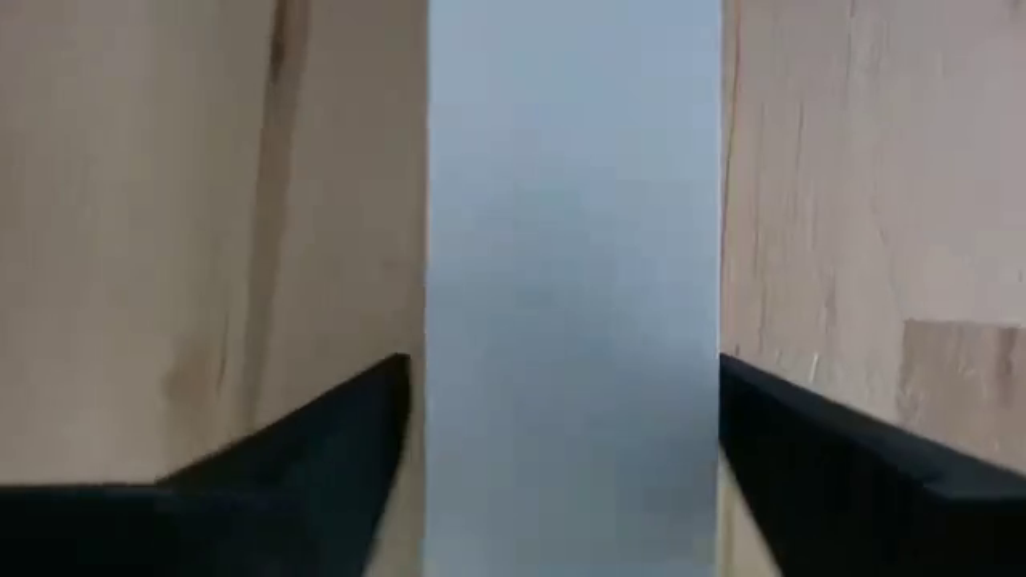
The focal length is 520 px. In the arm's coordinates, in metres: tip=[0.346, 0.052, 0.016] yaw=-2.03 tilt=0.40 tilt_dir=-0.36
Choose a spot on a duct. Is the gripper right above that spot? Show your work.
Duct: at (571, 241)
Going straight down, the gripper lands at: (563, 379)
Gap right in the picture ≈ 0.001 m
Gap up in the picture ≈ 0.026 m
Picture right, in the arm's axes = (cos(yaw), sin(yaw)) = (cos(-2.03), sin(-2.03)) = (-0.443, -0.896)
Picture up, in the arm's axes = (-sin(yaw), cos(yaw)) = (0.896, -0.443)
Move = gap right * picture right + gap up * picture up = 0.001 * (-0.443, -0.896) + 0.026 * (0.896, -0.443) = (0.023, -0.012) m
New position = tip + move = (0.346, 0.052) + (0.023, -0.012) = (0.369, 0.040) m
Length of the move = sqrt(0.023^2 + (-0.012)^2) = 0.026 m
Lined up (within 0.02 m)? 0.026 >= 0.02, so no
